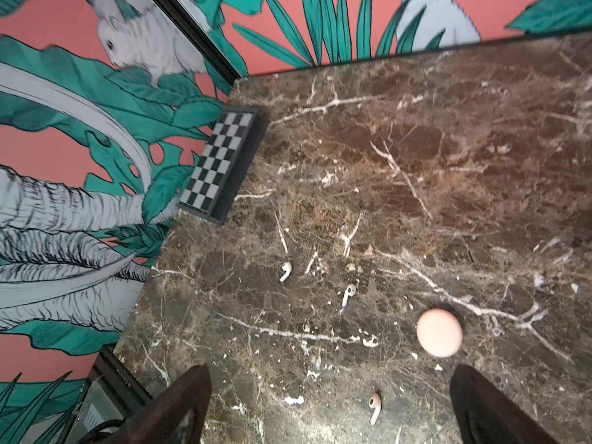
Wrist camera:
Query: Current distance from fingertips to the marble at pixel 476,181?
Result: 34.1 cm, roughly.
Query: Is the pink round puck at pixel 438,325 leftward or rightward of the gripper?
Result: My answer: right.
Query: How far does the TCP still need to travel forward to reach the level of the pink round puck at pixel 438,325?
Result: That'd be 15.5 cm.
Query: How deep is the tiny whitish plastic earbud at pixel 375,401 relative to the fingertips, in the gripper's pointing direction?
Result: The tiny whitish plastic earbud at pixel 375,401 is 12.8 cm ahead.
Query: Checking alignment with the tiny whitish plastic earbud at pixel 375,401: does the arm go left or right?
Result: Confirmed: right.
